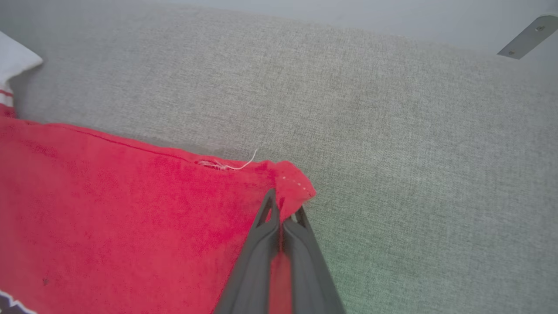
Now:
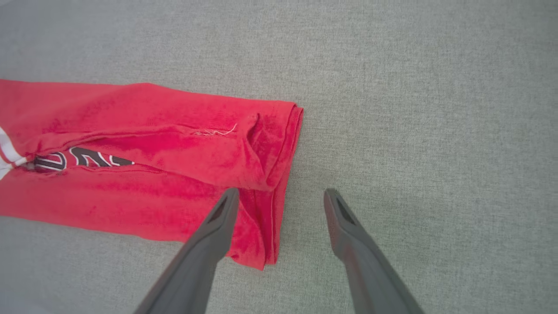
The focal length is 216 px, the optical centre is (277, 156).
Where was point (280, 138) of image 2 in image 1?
moved
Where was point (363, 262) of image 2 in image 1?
on the gripper
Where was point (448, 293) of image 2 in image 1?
out of view
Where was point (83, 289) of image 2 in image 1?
out of view
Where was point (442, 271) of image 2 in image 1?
out of view
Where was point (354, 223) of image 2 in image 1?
on the gripper
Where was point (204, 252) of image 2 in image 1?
on the gripper
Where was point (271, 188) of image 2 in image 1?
moved
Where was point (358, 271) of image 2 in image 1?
on the gripper
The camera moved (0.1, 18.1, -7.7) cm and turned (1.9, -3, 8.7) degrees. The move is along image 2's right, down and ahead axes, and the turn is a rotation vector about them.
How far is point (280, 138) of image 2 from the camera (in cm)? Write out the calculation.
Match in image 1: it moved, so can't triangulate
Estimated depth ≈ 16.2 cm
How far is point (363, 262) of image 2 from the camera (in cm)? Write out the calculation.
Match in image 1: it moves with the camera, so can't triangulate
Estimated depth ≈ 7.0 cm
